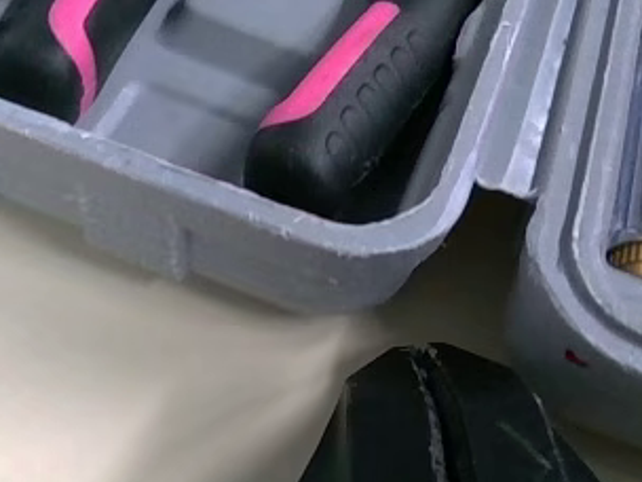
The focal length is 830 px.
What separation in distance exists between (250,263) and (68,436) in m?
0.027

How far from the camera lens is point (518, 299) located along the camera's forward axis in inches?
3.46

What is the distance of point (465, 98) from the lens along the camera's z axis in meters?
0.095

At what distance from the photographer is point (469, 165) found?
0.291 feet

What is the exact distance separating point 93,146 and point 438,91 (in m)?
0.048

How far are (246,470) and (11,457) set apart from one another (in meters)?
0.025

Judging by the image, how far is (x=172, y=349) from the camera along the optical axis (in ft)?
0.317

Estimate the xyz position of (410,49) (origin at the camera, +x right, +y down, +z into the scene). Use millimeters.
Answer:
(11, -23, 103)

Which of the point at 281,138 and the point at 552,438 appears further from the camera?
the point at 281,138

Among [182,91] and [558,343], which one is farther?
[182,91]

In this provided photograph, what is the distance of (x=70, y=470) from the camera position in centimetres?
8.8

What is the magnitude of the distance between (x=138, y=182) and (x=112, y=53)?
0.081 feet

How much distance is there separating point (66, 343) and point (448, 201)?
0.046 metres

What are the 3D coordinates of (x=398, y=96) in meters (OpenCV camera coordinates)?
(0.009, -0.017, 0.100)

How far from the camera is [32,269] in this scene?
0.099 metres

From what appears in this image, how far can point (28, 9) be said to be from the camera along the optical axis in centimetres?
9.8

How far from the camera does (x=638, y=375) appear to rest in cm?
7.9

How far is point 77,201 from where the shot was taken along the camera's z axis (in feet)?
0.308

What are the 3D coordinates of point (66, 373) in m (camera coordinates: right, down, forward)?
(-0.029, 0.015, 0.094)

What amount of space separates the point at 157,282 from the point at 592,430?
0.175ft
